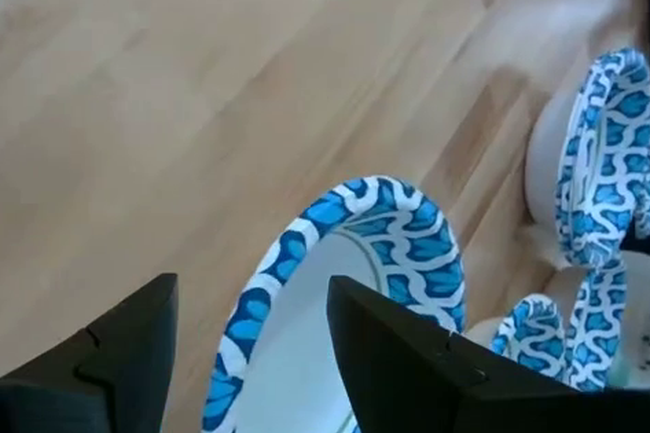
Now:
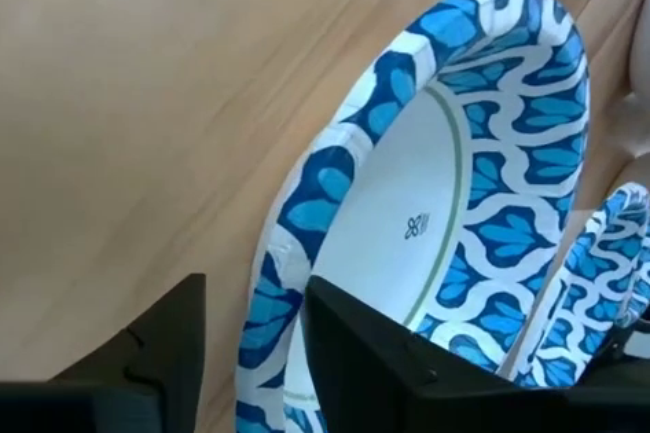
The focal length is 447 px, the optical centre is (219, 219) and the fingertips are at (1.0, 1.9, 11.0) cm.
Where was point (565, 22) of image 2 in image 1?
[415, 196]
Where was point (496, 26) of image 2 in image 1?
[360, 207]
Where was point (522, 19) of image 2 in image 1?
[379, 200]
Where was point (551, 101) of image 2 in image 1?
[426, 240]
